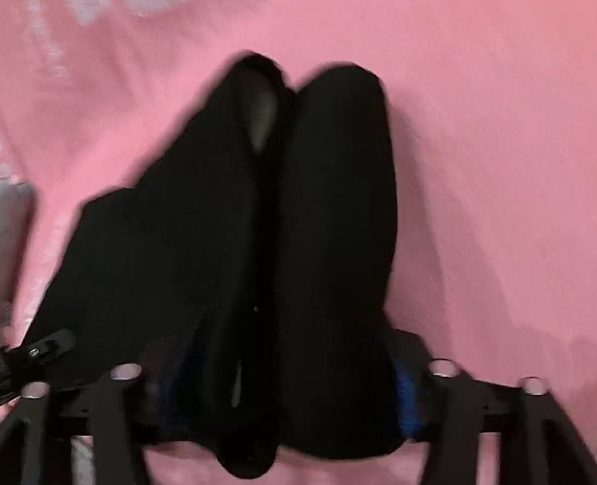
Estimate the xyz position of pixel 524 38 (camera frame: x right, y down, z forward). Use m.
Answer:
(0.140, -0.120, 0.136)

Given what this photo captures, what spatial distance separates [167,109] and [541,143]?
17.19 inches

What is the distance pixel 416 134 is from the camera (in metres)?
0.158

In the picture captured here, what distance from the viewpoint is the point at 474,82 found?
147mm

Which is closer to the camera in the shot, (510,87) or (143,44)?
(510,87)

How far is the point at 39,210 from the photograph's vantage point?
571 millimetres

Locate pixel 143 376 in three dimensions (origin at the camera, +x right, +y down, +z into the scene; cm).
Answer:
(-4.1, 3.7, 7.7)

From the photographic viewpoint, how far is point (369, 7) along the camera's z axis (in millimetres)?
224

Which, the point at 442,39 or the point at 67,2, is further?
the point at 67,2

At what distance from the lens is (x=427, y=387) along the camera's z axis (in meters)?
0.078

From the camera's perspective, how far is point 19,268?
512 millimetres

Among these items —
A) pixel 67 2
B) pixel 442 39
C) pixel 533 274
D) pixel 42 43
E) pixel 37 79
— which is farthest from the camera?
pixel 37 79

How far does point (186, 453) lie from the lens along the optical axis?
0.168 meters

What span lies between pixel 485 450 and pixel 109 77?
60.4 cm

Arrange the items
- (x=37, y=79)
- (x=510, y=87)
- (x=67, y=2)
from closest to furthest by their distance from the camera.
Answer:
1. (x=510, y=87)
2. (x=67, y=2)
3. (x=37, y=79)

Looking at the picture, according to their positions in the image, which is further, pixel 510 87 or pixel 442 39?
pixel 442 39

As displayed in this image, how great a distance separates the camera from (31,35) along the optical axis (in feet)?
1.161

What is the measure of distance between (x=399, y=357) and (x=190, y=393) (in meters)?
0.061

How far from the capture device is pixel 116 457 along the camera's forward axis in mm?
49

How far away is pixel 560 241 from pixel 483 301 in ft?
0.142

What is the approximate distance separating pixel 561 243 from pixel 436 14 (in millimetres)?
183

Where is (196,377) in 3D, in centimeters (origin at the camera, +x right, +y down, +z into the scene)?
(-3.0, 4.1, 8.9)

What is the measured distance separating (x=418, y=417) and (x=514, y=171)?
11.6cm
